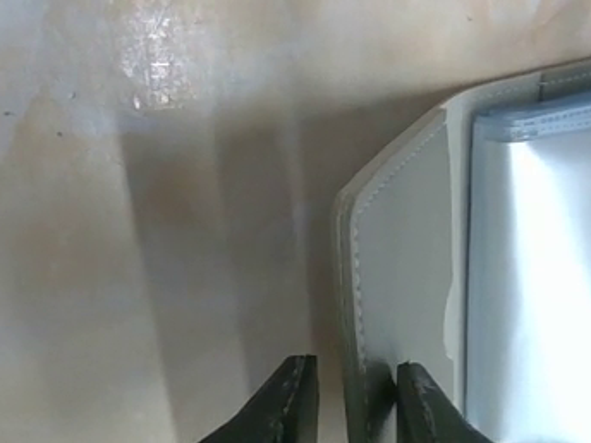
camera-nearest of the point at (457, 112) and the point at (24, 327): The point at (24, 327)
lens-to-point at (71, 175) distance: 13.3cm
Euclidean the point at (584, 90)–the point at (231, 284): 11.1cm
